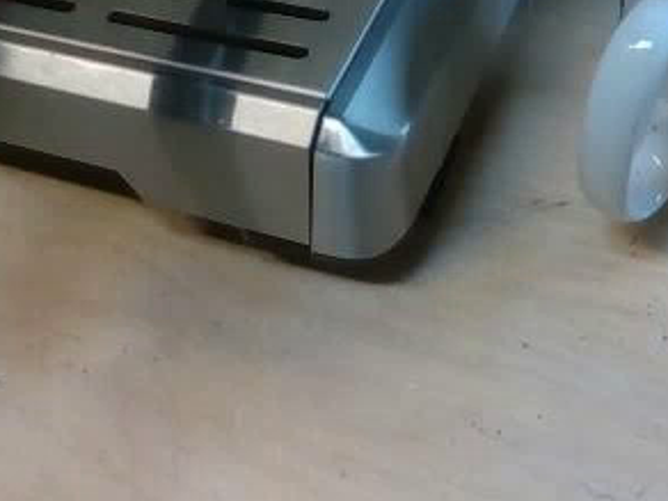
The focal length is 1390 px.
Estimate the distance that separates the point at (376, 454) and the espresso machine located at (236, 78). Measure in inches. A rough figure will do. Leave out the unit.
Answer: 4
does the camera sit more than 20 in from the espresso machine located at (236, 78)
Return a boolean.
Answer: False
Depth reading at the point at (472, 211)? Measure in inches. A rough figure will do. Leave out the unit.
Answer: 17
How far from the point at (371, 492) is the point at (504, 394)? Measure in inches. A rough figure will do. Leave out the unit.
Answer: 2
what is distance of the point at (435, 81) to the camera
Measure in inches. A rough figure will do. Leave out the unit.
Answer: 16
